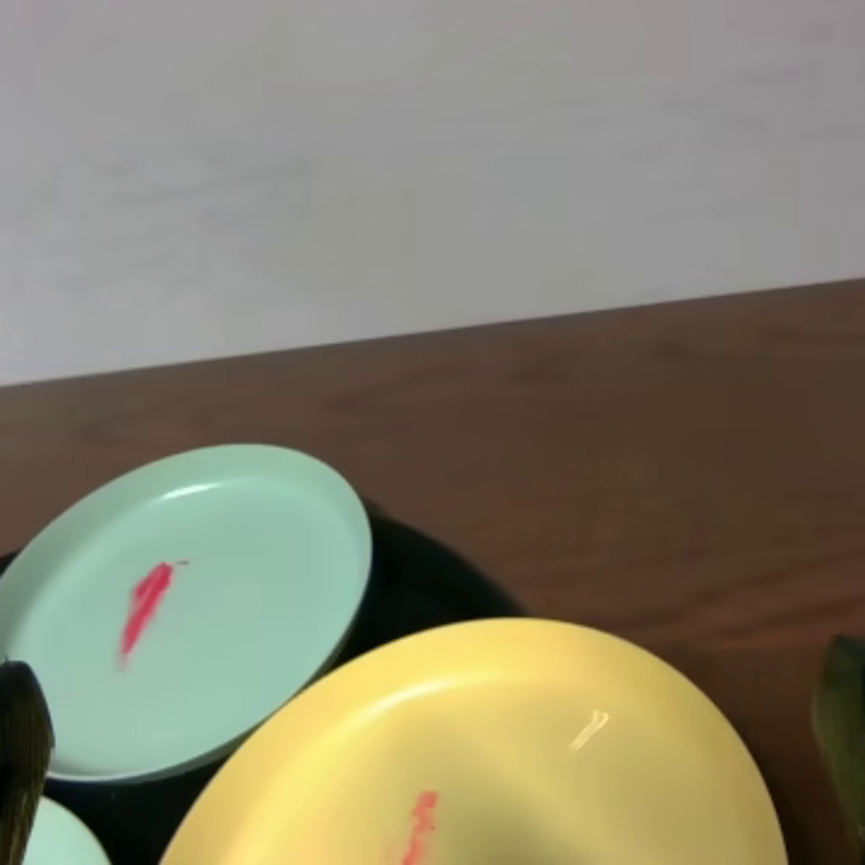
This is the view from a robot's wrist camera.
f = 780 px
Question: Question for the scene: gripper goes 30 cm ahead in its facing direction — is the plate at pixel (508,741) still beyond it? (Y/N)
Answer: N.

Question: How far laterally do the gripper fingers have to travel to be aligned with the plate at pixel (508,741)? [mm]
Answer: Right 33 mm.

